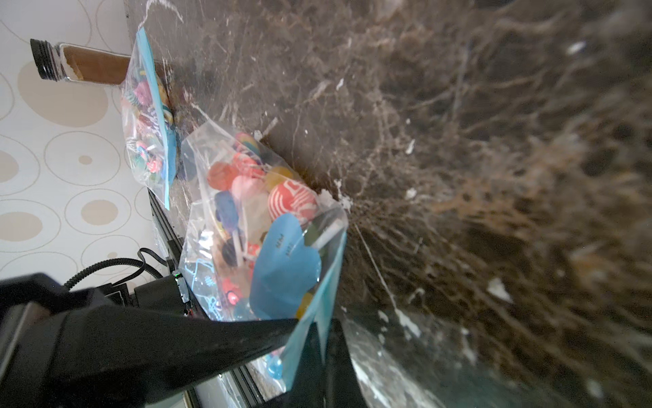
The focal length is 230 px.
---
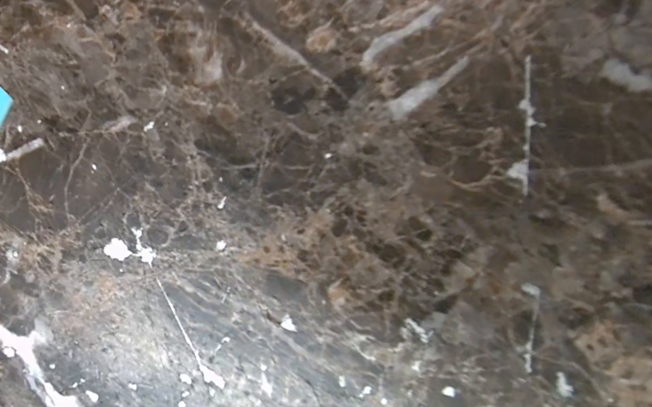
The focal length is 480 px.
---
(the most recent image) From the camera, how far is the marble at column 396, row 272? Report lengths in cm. 15.8 cm
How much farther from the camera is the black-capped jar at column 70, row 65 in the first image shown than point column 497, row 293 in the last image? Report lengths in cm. 13.9 cm
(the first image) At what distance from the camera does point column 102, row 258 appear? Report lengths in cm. 53.9 cm
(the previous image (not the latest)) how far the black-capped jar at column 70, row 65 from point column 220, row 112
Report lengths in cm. 30.0 cm
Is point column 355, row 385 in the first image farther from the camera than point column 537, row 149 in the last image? no
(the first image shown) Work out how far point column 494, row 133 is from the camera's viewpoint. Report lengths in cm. 5.6 cm
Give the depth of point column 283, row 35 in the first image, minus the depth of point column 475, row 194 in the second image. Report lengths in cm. -5.1 cm
